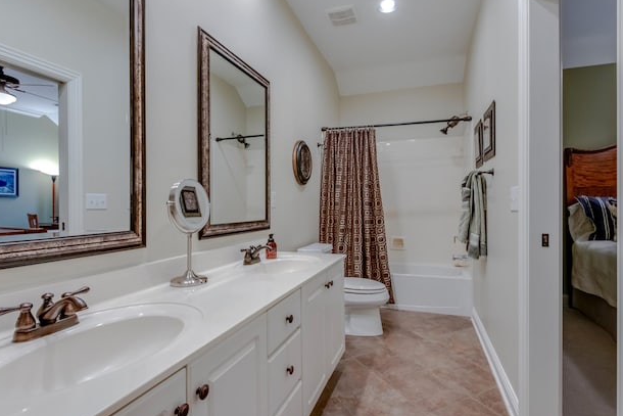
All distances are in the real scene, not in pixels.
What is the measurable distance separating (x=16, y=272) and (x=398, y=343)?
2.35 meters

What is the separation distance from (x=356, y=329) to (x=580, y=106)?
3.32 metres

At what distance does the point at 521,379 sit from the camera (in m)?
1.40

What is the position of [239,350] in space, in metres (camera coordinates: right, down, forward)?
(-0.21, 0.41, 0.91)

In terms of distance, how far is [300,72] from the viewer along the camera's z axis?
279 cm

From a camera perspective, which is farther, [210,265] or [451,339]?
[451,339]

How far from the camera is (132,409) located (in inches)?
22.2

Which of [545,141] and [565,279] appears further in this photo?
[565,279]

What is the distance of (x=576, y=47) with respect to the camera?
295 cm

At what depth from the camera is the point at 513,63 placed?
1.54m

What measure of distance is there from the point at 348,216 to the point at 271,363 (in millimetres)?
2140

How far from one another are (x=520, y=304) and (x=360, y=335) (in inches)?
56.5

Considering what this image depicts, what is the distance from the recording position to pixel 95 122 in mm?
1068

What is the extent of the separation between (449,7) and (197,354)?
3015 millimetres

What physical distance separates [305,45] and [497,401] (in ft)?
10.0

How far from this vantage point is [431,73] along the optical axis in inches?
138

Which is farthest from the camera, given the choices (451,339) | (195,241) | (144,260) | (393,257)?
(393,257)

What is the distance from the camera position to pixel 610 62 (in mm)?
3201

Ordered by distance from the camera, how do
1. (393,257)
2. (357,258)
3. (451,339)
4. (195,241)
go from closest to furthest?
(195,241)
(451,339)
(357,258)
(393,257)

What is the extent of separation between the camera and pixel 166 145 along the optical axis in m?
1.35

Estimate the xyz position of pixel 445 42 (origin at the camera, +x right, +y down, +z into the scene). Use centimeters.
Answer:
(134, -165, 305)

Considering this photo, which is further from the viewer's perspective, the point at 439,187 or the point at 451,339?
the point at 439,187

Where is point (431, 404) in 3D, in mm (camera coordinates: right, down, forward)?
(662, 1078, 1701)
